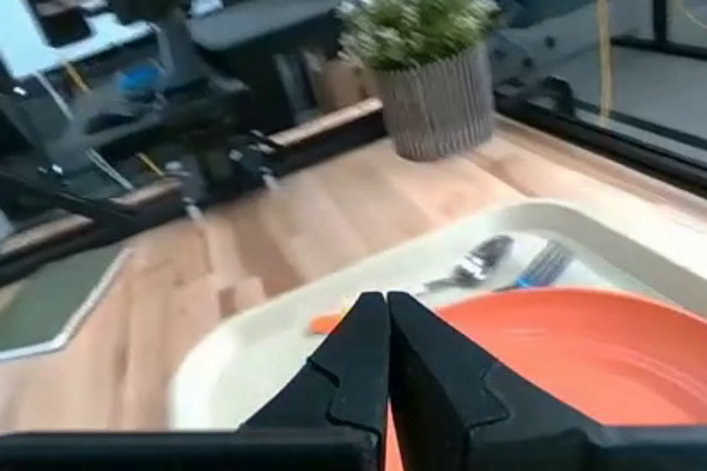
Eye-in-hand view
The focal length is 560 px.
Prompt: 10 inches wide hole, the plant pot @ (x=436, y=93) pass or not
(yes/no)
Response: yes

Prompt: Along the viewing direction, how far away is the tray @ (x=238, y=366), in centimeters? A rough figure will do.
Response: Maybe 46 centimeters.

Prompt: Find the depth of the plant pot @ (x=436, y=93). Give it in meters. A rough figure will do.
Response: Close to 0.65 meters.

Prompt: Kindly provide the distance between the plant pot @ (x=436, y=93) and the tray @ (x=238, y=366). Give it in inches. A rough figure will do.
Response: Around 15 inches.

